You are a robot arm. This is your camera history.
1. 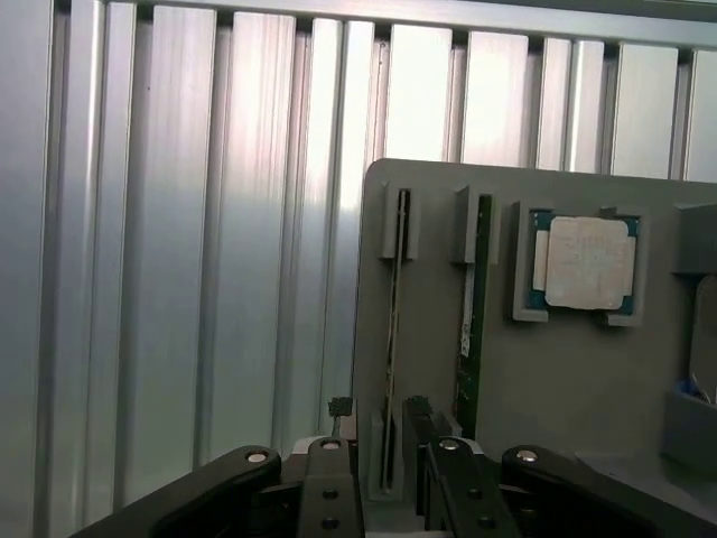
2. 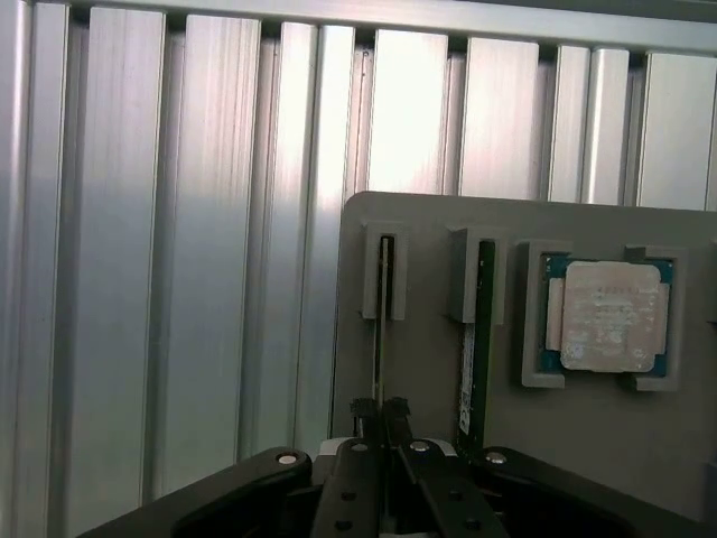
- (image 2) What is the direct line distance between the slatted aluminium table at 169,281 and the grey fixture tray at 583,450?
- I get 0.190 m.
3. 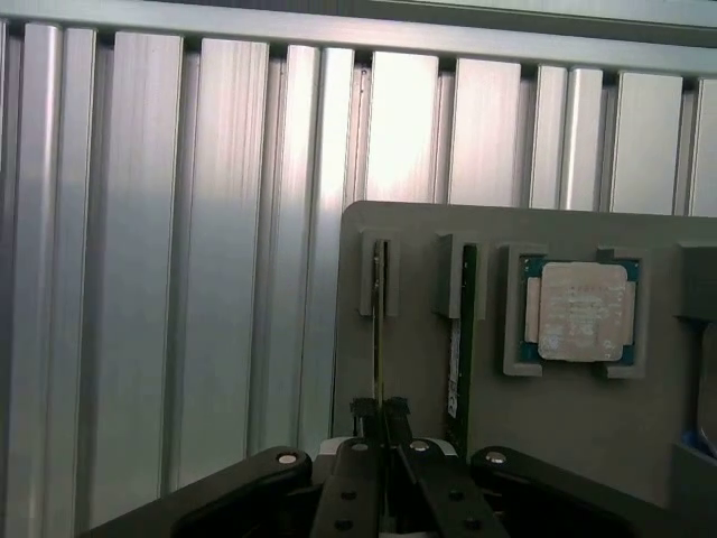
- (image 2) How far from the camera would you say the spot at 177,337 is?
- It's about 0.187 m away.
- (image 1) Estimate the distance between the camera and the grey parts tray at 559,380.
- Around 0.222 m.
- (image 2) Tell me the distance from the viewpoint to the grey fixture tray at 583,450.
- The camera is 0.185 m from the grey fixture tray at 583,450.
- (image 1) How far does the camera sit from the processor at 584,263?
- Somewhere near 0.208 m.
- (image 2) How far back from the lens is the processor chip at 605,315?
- Approximately 0.172 m.
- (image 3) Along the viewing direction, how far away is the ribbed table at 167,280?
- I'd say 0.206 m.
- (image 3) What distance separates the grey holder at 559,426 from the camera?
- The camera is 0.205 m from the grey holder at 559,426.
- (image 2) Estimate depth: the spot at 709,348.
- 0.187 m, roughly.
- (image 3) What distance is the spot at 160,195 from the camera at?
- The camera is 0.205 m from the spot at 160,195.
